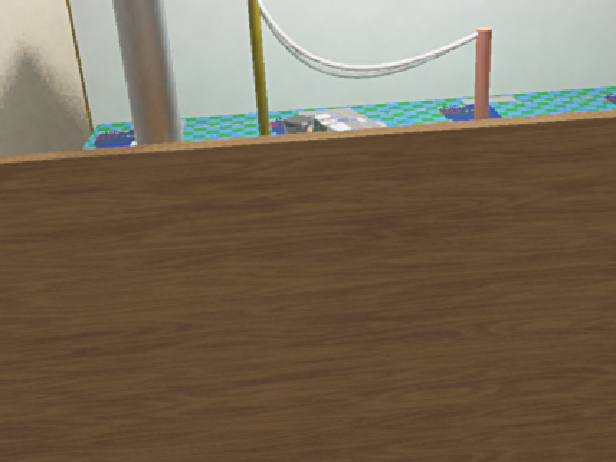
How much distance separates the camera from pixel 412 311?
2.354 feet

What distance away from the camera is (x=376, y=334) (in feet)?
2.381

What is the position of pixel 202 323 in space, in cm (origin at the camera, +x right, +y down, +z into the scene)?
(-9.7, 8.5, 70.8)

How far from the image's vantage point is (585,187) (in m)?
0.675

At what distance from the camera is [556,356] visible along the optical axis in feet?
2.459

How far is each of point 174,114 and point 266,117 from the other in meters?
0.401

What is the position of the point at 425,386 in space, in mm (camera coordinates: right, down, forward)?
(116, 154, 755)

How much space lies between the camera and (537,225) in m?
0.688

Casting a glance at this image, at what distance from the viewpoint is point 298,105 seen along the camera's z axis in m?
1.818

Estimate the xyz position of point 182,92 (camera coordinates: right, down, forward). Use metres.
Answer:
(-0.291, -0.320, 1.788)

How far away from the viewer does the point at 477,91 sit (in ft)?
4.355

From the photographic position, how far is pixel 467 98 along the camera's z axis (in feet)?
5.985

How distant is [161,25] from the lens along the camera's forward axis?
3.008ft
